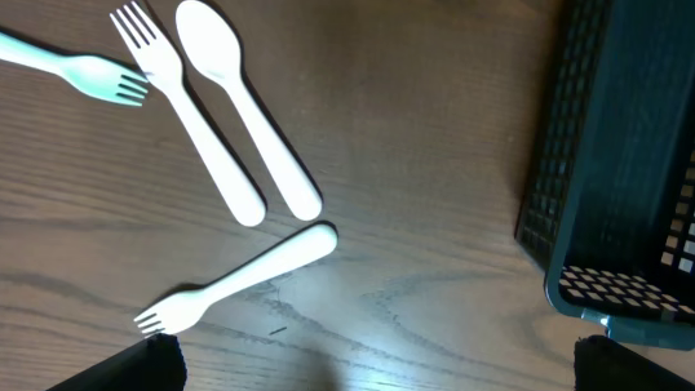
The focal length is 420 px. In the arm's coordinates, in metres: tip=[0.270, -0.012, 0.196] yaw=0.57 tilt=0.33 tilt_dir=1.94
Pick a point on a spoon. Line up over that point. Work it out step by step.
Spoon: pixel (209, 41)
Going straight down, the gripper lands at: (351, 218)
Offset right in the picture ≈ -0.093 m
Offset up in the picture ≈ 0.118 m
Picture right, in the arm's axes = (cos(yaw), sin(yaw)) = (cos(0.57), sin(0.57)) = (0.842, 0.540)
Picture up, in the arm's axes = (-sin(yaw), cos(yaw)) = (-0.540, 0.842)
Move = offset right · picture right + offset up · picture up = -0.093 · (0.842, 0.540) + 0.118 · (-0.540, 0.842) = (-0.142, 0.049) m
Goal = tip + move = (0.270, -0.012) + (-0.142, 0.049) = (0.128, 0.037) m
Distance to move = √((-0.142)² + 0.049²) = 0.150 m
Already lined up (within 0.02 m)? 0.150 ≥ 0.02, so no
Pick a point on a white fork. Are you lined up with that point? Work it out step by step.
White fork: pixel (155, 56)
Going straight down, the gripper lands at: (351, 218)
Offset right in the picture ≈ -0.130 m
Offset up in the picture ≈ 0.108 m
Picture right, in the arm's axes = (cos(yaw), sin(yaw)) = (cos(0.57), sin(0.57)) = (0.842, 0.540)
Picture up, in the arm's axes = (-sin(yaw), cos(yaw)) = (-0.540, 0.842)
Move = offset right · picture right + offset up · picture up = -0.130 · (0.842, 0.540) + 0.108 · (-0.540, 0.842) = (-0.168, 0.021) m
Goal = tip + move = (0.270, -0.012) + (-0.168, 0.021) = (0.102, 0.009) m
Distance to move = √((-0.168)² + 0.021²) = 0.169 m
Lined up (within 0.02 m)? 0.169 ≥ 0.02, so no
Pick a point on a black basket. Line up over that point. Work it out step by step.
Black basket: pixel (649, 227)
Going straight down, the gripper lands at: (351, 218)
Offset right in the picture ≈ 0.220 m
Offset up in the picture ≈ -0.005 m
Picture right, in the arm's axes = (cos(yaw), sin(yaw)) = (cos(0.57), sin(0.57)) = (0.842, 0.540)
Picture up, in the arm's axes = (-sin(yaw), cos(yaw)) = (-0.540, 0.842)
Move = offset right · picture right + offset up · picture up = 0.220 · (0.842, 0.540) + (-0.005) · (-0.540, 0.842) = (0.188, 0.115) m
Goal = tip + move = (0.270, -0.012) + (0.188, 0.115) = (0.458, 0.103) m
Distance to move = √(0.188² + 0.115²) = 0.220 m
Already lined up (within 0.02 m)? 0.220 ≥ 0.02, so no
